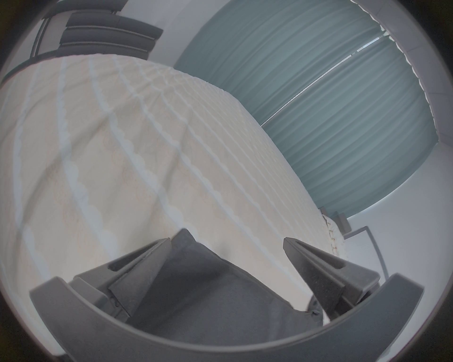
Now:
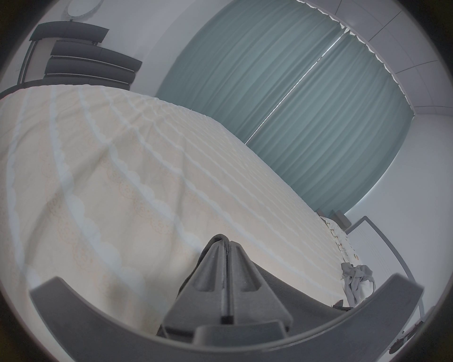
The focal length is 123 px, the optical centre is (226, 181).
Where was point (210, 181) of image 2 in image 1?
[209, 158]
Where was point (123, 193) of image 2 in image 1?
[114, 161]
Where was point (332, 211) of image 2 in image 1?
[335, 212]
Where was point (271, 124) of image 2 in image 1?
[291, 110]
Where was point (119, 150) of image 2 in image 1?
[119, 118]
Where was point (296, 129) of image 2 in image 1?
[316, 120]
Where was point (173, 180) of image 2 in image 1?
[168, 152]
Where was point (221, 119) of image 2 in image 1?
[240, 97]
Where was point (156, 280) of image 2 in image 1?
[129, 246]
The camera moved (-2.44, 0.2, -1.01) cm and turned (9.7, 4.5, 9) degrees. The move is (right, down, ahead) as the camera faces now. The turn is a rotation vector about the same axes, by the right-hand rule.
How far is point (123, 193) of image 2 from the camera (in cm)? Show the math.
Match in image 1: (114, 161)
Lens distortion: too large to triangulate
Depth ~ 11.4 cm
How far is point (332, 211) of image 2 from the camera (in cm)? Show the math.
Match in image 1: (335, 212)
Lens distortion: too large to triangulate
Depth ~ 144.3 cm
